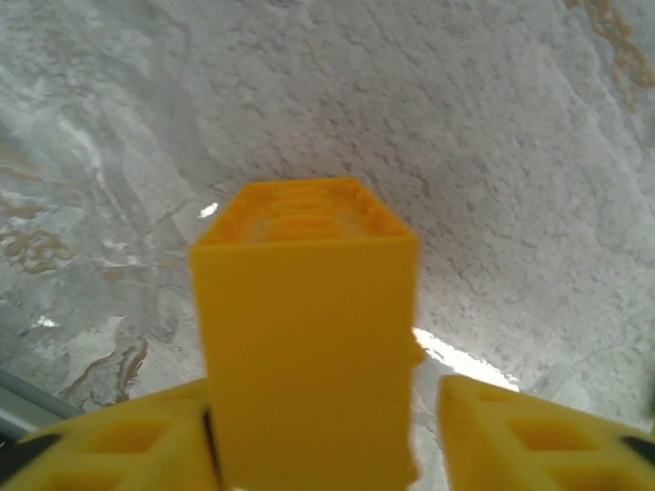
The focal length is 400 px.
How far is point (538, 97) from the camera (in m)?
0.106
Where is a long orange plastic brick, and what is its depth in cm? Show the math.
Pixel: (305, 266)
Endpoints: (204, 341), (412, 332)
Span in pixels = √((412 − 204)² + (341 − 332)²) = 208 px
True span ≈ 3.2 cm
Distance from the camera = focal length × true span / span in pixels = 400 × 3.2 / 208 = 6.2 cm
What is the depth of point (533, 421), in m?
0.069
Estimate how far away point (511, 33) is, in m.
0.102
